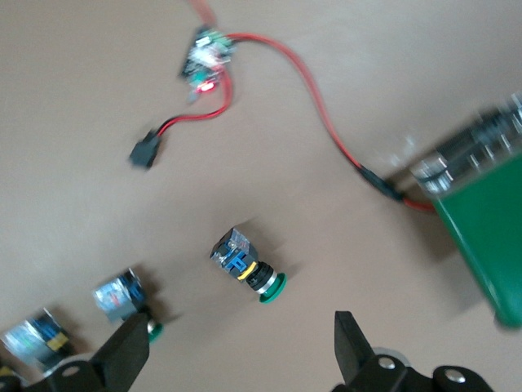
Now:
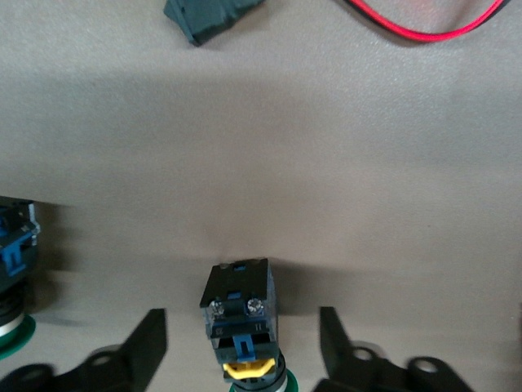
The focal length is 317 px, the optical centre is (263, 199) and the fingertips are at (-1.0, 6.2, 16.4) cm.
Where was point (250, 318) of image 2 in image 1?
[232, 250]
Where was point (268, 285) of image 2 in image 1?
[235, 235]
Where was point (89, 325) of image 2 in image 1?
[184, 313]
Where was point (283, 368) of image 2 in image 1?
[268, 267]
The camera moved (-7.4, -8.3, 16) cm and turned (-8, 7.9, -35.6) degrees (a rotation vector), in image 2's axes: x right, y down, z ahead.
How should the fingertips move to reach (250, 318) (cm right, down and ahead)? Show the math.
Match in image 1: (232, 250)
Lens distortion: small
Corrected for the turn = (232, 250) rotated by (8, -7.9, 35.6) degrees = (179, 167)
Disparity in y = 167 − 318 = -151 px
Pixels from centre = 167 − 199 = -32 px
Depth = (focal length × move down − pixels from centre × move ahead) ÷ disparity = (317 × (-8.3) − (-32) × 16) ÷ (-151) = (-2631.1 − (-512)) ÷ (-151) = -2119.1 ÷ (-151) = 14.0 cm
Right of the camera = (x − centre x) × depth ÷ focal length = (250 − 263) × 14.0 ÷ 317 = -0.6 cm
Down from the camera = (y − centre y) × depth ÷ focal length = (318 − 199) × 14.0 ÷ 317 = 5.3 cm
Offset = (right, down, depth) − fingertips = (-0.6, 5.3, 14.0) − (-1.0, 6.2, 16.4) = (0.4, -0.9, -2.4) cm
Between the fingers? maybe
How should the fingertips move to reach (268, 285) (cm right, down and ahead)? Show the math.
Match in image 1: (235, 235)
Lens distortion: small
Corrected for the turn = (235, 235) rotated by (8, -7.9, 35.6) degrees = (190, 157)
Disparity in y = 157 − 285 = -128 px
Pixels from centre = 157 − 199 = -42 px
Depth = (focal length × move down − pixels from centre × move ahead) ÷ disparity = (317 × (-8.3) − (-42) × 16) ÷ (-128) = (-2631.1 − (-672)) ÷ (-128) = -1959.1 ÷ (-128) = 15.3 cm
Right of the camera = (x − centre x) × depth ÷ focal length = (268 − 263) × 15.3 ÷ 317 = 0.2 cm
Down from the camera = (y − centre y) × depth ÷ focal length = (285 − 199) × 15.3 ÷ 317 = 4.2 cm
Offset = (right, down, depth) − fingertips = (0.2, 4.2, 15.3) − (-1.0, 6.2, 16.4) = (1.2, -2.0, -1.1) cm
Between the fingers? no
